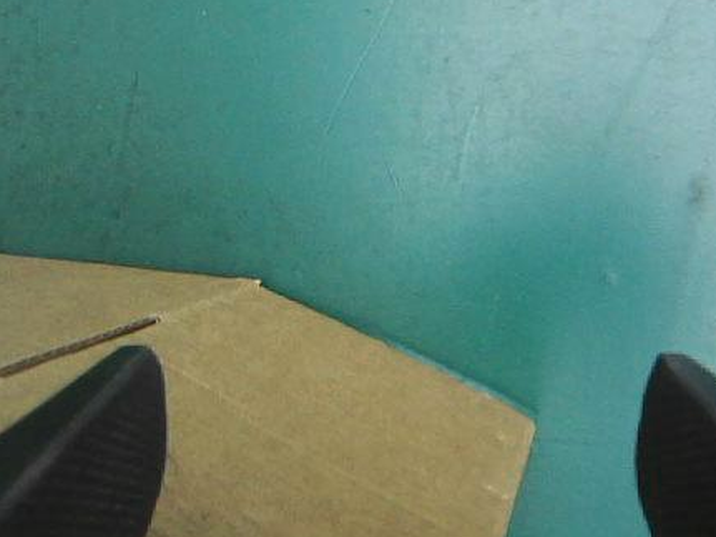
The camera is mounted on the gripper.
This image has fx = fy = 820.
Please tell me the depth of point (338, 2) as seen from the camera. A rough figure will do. Maybe 27 centimeters.
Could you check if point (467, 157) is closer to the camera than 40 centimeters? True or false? True
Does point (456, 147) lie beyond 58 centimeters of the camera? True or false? False
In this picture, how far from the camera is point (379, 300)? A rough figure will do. 28 centimeters or so.
